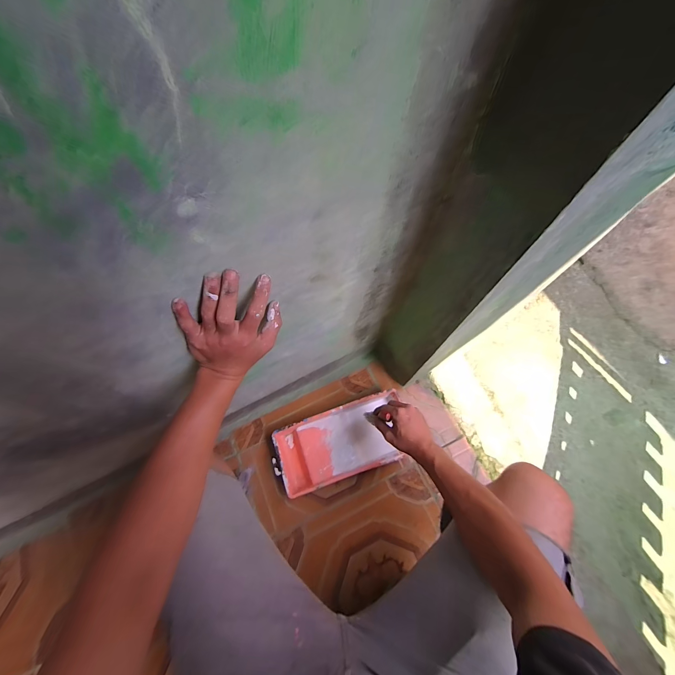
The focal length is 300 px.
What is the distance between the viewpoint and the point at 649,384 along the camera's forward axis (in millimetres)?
953

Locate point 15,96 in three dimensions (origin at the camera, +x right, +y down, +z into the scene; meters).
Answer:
(-0.150, -0.112, 0.140)

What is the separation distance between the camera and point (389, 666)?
15.19 inches

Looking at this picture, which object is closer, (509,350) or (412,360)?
(412,360)

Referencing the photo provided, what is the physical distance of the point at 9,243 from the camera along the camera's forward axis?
191 mm

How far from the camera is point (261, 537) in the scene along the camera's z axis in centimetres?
46.3

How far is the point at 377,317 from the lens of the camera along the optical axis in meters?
0.674

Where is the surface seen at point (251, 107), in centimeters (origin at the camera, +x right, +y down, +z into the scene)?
(-5.5, -14.8, 19.4)

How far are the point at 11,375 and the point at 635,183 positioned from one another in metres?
0.645

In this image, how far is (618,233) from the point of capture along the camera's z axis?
110.4 centimetres

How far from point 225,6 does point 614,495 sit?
1101mm

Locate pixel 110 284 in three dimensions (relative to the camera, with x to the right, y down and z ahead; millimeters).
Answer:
(-190, -44, 253)

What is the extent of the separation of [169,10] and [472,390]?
0.866 m

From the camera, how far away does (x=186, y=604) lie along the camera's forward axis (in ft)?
1.290

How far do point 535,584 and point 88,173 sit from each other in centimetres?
51.6

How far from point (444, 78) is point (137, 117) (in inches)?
9.05

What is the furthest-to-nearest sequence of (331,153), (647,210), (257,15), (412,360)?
(647,210), (412,360), (331,153), (257,15)

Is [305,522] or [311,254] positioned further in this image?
[305,522]

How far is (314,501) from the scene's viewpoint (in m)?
0.711

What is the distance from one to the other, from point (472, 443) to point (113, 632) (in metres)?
0.742

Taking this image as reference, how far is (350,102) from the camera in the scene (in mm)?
222

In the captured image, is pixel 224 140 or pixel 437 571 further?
pixel 437 571

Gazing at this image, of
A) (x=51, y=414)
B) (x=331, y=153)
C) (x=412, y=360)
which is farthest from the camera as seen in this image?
(x=412, y=360)
